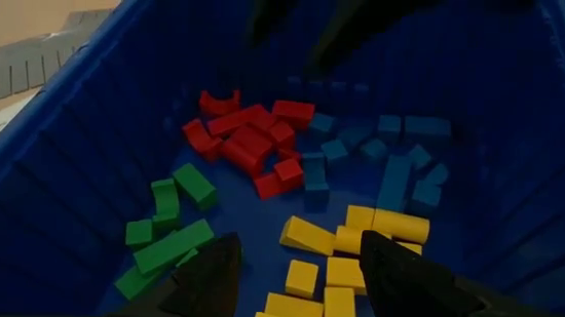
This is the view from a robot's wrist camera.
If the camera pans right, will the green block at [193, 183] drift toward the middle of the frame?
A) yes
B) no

B)

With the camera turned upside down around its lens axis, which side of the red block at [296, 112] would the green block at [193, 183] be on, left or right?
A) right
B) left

A)

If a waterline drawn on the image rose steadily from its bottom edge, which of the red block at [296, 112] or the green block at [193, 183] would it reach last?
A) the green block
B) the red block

B)

